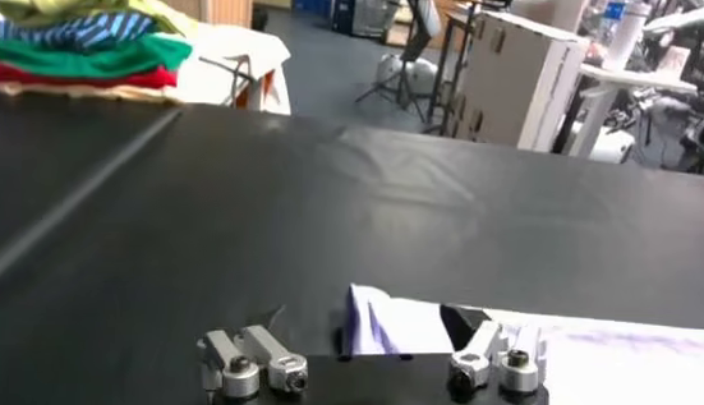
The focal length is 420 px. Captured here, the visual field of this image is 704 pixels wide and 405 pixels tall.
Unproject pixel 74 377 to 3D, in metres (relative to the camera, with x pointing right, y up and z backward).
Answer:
(-0.144, -0.091, -0.212)

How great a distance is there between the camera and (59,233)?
0.309m

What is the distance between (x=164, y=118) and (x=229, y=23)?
74.78 inches

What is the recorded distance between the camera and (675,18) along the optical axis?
2.283 m

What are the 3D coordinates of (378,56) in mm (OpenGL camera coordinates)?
(316, 1711, -5000)

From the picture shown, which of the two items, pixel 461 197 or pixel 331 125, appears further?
pixel 331 125

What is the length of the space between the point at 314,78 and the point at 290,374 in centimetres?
384.7

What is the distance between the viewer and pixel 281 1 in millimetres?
7165

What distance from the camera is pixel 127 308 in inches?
10.09

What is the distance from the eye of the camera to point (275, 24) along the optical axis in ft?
19.148

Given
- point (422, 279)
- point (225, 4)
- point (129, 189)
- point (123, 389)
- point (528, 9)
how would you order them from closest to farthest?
1. point (123, 389)
2. point (422, 279)
3. point (129, 189)
4. point (225, 4)
5. point (528, 9)

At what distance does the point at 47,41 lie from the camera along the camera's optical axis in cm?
54.0

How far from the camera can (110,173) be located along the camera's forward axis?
0.390 metres

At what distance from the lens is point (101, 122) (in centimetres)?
48.4

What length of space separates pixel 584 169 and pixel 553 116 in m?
0.814

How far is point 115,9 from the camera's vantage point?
1.934 ft

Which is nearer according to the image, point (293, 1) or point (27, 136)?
point (27, 136)

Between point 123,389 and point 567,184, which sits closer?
point 123,389

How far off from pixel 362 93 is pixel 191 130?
10.636 ft

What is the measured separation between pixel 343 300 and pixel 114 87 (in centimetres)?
45.8

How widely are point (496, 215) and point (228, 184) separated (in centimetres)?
26.8

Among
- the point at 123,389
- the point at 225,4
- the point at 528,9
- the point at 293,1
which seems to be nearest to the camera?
the point at 123,389

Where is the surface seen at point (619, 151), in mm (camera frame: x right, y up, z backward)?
(1756, 333, -2758)
